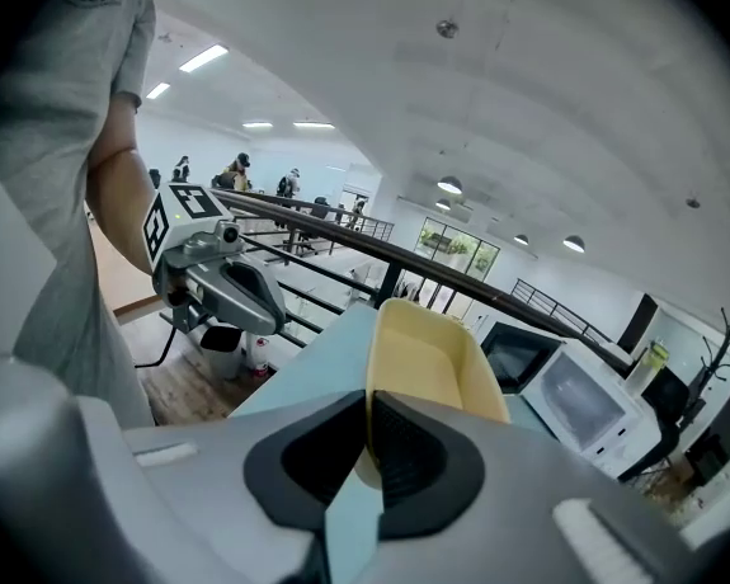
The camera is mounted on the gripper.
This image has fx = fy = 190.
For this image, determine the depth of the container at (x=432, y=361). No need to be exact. approx. 0.2 m
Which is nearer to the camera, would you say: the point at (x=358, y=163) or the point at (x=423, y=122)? the point at (x=423, y=122)
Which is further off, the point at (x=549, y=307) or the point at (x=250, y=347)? the point at (x=549, y=307)
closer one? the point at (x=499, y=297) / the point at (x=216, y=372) the point at (x=499, y=297)
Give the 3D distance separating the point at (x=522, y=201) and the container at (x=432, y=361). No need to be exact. approx. 7.0 m
